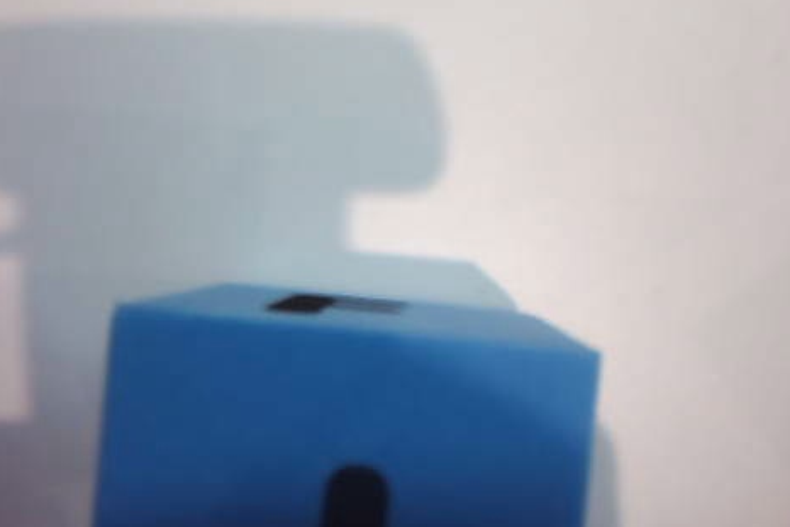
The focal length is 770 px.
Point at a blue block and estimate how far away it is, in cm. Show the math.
Position in the image: (344, 478)
Opposite edges: (101, 473), (582, 514)
Size in pixels = sqrt((582 - 101)^2 + (514 - 473)^2) = 483 px
Real size ≈ 5.1 cm
Distance from the camera = focal length * real size / size in pixels = 770 * 5.1 / 483 = 8.1 cm
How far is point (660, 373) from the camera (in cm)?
13.4
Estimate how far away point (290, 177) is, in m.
0.130
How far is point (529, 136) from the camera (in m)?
0.132
